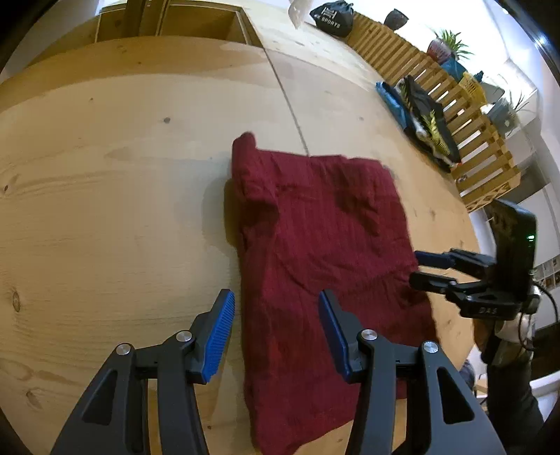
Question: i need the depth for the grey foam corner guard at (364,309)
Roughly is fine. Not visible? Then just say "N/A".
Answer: N/A

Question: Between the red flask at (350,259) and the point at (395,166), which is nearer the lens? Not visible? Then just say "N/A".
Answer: N/A

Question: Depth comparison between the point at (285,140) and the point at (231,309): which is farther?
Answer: My answer is the point at (285,140).

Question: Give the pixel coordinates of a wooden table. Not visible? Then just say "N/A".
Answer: (104,209)

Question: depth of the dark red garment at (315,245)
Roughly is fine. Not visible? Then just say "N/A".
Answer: 16 centimetres.

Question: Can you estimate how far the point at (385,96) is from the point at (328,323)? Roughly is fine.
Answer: Looks like 66 centimetres.

